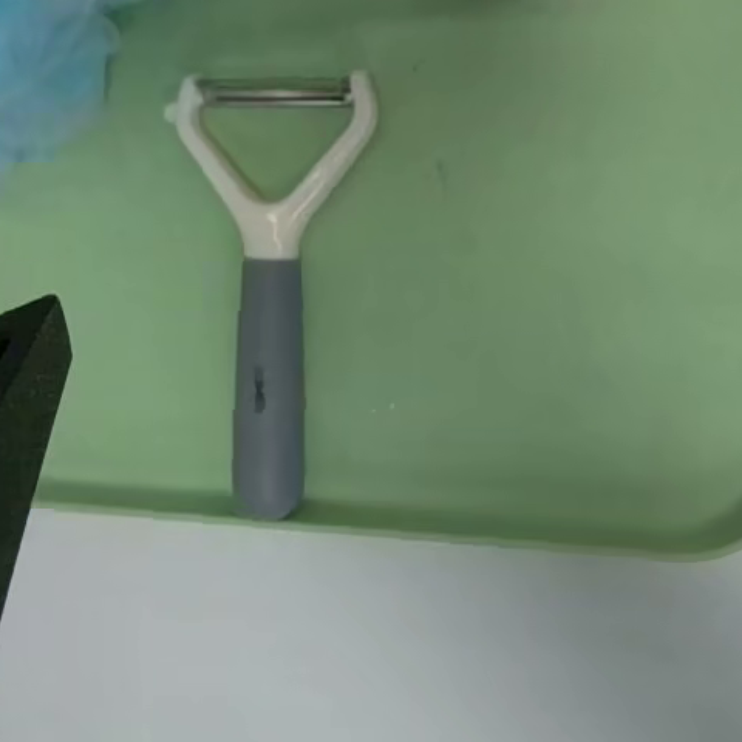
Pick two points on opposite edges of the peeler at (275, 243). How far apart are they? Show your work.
Actual size: about 14.0 cm
Opposite edges: (271, 80), (283, 519)
Size in the image = sqrt((283 - 271)^2 + (519 - 80)^2) = 439 px
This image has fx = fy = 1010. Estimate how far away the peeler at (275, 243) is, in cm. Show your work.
Depth = focal length * actual size / size in the image = 1010 * 14.0 / 439 = 32.2 cm
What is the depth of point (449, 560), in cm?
33.4
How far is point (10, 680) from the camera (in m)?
0.396
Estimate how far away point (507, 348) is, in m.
0.314
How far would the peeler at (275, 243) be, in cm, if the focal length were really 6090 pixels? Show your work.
Depth = focal length * actual size / size in the image = 6090 * 14.0 / 439 = 194.2 cm
